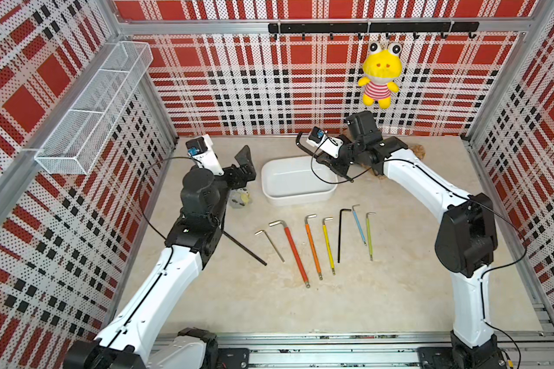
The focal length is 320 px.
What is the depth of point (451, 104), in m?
1.176
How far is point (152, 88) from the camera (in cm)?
109.4
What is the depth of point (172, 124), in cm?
124.0
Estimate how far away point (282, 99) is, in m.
1.167
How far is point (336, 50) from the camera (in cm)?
100.3
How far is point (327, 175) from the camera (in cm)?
113.2
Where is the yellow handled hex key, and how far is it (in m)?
(327, 241), 0.957 m
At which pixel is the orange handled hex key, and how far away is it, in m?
(313, 246), 0.942 m
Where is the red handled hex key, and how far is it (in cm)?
(290, 239), 96.2 cm
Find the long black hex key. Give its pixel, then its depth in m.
(224, 233), 0.976 m
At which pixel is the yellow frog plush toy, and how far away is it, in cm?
(381, 65), 93.0 cm
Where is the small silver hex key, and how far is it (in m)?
(261, 231), 0.977 m
